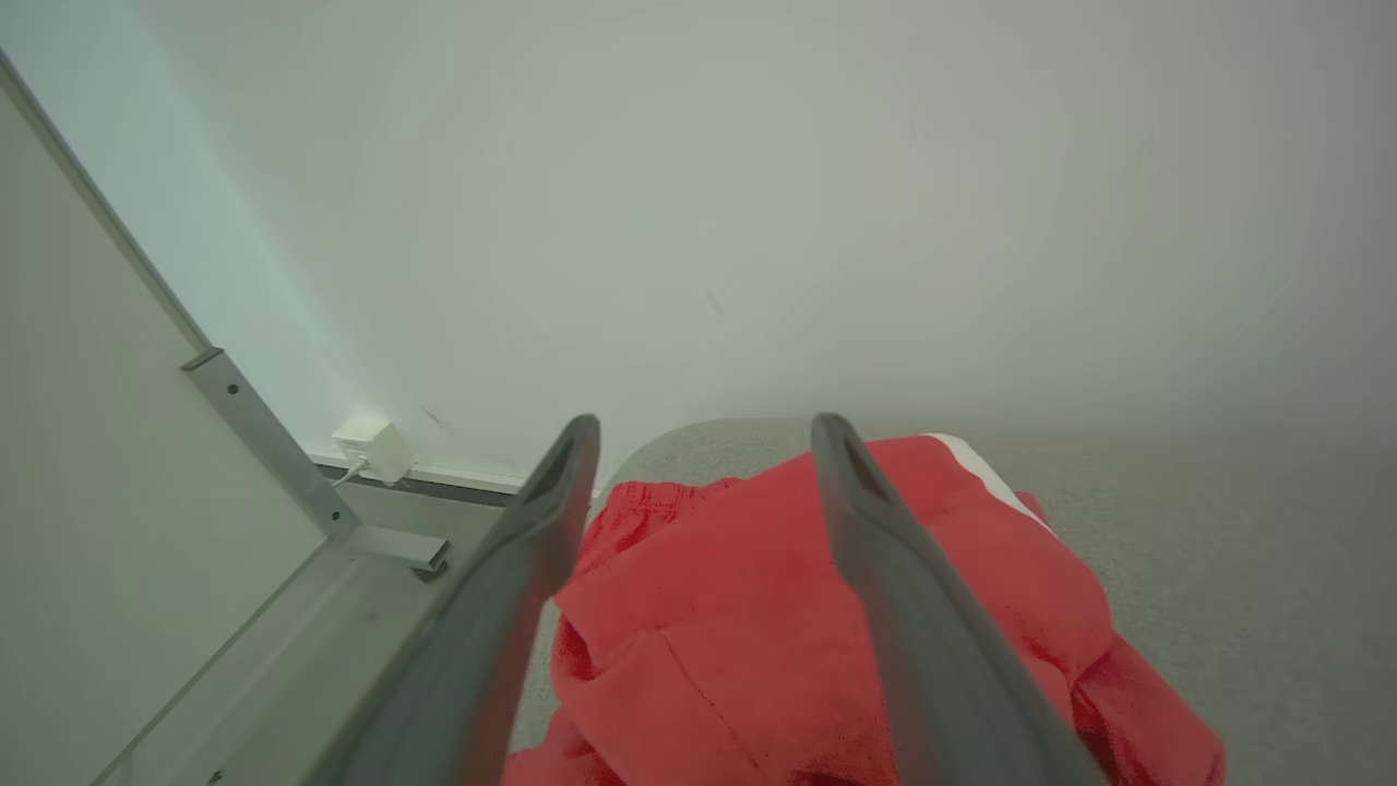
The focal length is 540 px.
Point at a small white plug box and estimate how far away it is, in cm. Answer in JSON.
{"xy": [374, 447], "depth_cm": 80.5}
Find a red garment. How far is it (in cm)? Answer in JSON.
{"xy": [711, 633], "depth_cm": 17.3}
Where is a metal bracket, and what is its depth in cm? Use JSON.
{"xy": [273, 437], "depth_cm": 67.8}
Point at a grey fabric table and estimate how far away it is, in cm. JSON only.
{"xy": [1254, 567], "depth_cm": 23.8}
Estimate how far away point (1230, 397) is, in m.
0.419
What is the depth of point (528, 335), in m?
0.605
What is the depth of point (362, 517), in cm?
84.9
